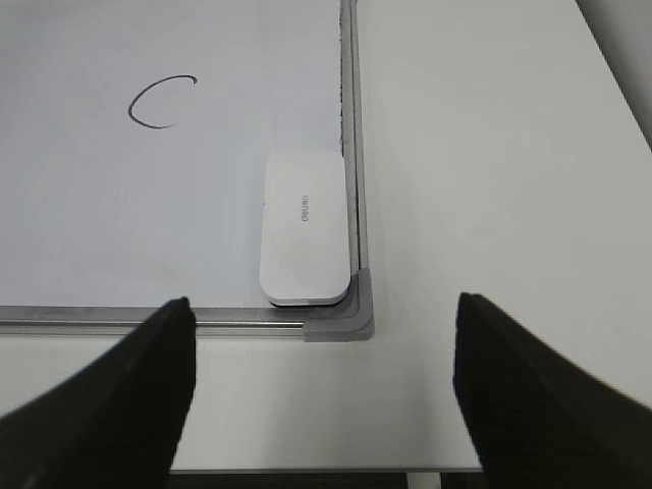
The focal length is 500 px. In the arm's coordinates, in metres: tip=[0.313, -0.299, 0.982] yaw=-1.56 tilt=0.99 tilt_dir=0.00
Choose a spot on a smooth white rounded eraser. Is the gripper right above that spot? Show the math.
Smooth white rounded eraser: pixel (304, 228)
Spot straight below the gripper: (313, 453)
Offset right in the picture ≈ -0.005 m
Offset up in the picture ≈ 0.139 m
Picture right, in the arm's axes = (cos(yaw), sin(yaw)) = (cos(-1.56), sin(-1.56)) = (0.011, -1.000)
Picture up, in the arm's axes = (-sin(yaw), cos(yaw)) = (1.000, 0.011)
Move = offset right × picture right + offset up × picture up = -0.005 × (0.011, -1.000) + 0.139 × (1.000, 0.011) = (0.139, 0.007) m
Target = tip + move = (0.313, -0.299) + (0.139, 0.007) = (0.452, -0.292) m
Distance to move = √(0.139² + 0.007²) = 0.139 m
Lined up (within 0.02 m)? 0.139 ≥ 0.02, so no
